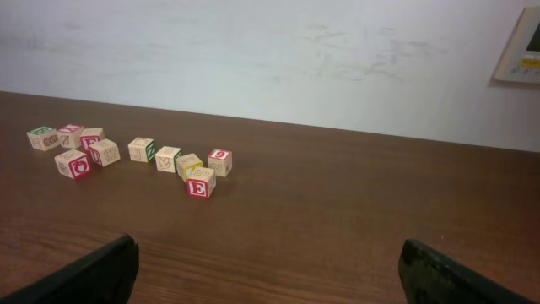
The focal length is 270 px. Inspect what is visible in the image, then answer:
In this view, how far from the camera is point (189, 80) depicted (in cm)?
62.0

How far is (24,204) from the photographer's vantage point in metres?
0.351

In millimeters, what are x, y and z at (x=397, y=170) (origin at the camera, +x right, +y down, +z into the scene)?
(230, 34, 482)

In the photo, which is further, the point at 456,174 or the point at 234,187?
the point at 456,174

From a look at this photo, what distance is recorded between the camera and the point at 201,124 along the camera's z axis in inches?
23.63

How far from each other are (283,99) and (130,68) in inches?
14.20

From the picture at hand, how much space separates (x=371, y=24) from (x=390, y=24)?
0.033 m

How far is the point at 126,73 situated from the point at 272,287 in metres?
0.585

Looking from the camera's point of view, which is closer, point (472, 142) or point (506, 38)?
point (506, 38)

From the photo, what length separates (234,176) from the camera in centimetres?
43.4

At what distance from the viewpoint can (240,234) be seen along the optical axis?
32.8 cm

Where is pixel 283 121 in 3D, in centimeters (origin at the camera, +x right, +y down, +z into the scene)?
(3.6, -6.9, 63.5)

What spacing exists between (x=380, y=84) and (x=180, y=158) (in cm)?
41.6

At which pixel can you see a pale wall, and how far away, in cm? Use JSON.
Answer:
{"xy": [270, 51], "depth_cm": 56.1}

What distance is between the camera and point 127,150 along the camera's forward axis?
486 mm

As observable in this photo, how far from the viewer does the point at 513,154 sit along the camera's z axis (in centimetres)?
56.0

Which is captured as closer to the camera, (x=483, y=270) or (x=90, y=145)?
(x=483, y=270)

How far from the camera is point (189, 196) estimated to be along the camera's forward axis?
1.264 ft
